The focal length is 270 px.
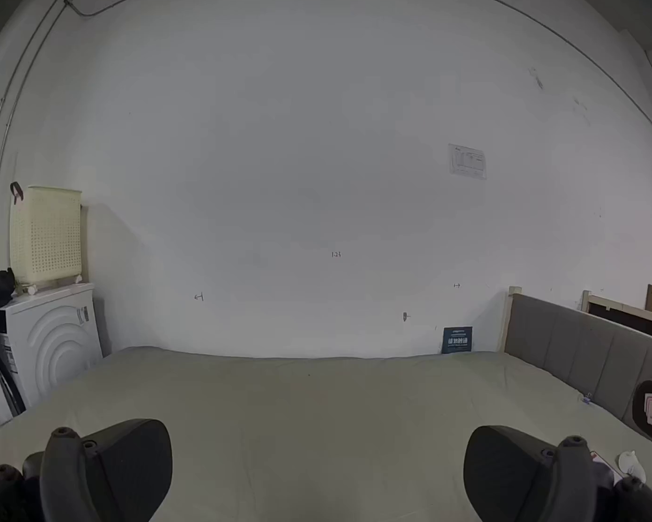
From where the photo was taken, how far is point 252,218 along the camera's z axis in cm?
114.5

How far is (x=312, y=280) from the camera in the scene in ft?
3.85

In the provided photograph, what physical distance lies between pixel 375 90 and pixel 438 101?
333 mm

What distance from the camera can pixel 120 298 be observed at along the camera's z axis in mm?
1116

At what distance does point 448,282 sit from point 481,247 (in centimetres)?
26.5

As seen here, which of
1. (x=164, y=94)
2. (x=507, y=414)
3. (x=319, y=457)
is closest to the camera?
(x=319, y=457)

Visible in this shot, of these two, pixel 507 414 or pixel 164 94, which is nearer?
pixel 507 414

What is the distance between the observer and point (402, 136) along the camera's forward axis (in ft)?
3.84

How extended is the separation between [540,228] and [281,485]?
173.0cm

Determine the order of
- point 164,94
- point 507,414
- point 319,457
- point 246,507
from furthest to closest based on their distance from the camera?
point 164,94, point 507,414, point 319,457, point 246,507

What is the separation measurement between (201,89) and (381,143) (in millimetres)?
936

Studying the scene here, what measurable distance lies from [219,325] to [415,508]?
107.6 cm

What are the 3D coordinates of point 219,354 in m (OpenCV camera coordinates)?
(-0.512, 0.435, 1.153)

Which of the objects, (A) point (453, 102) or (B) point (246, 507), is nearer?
(B) point (246, 507)

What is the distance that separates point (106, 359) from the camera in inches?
34.89

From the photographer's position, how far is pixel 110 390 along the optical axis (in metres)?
0.65

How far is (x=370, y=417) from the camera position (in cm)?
66.7

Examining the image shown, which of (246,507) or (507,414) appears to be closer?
(246,507)

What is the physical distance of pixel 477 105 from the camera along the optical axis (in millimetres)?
1186

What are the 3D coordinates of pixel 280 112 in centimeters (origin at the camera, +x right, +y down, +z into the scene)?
(-20.4, -70.2, 112.9)

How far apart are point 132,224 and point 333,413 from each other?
125.8 centimetres

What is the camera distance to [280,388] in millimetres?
838

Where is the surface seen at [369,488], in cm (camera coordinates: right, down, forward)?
(9.3, 45.7, 39.8)
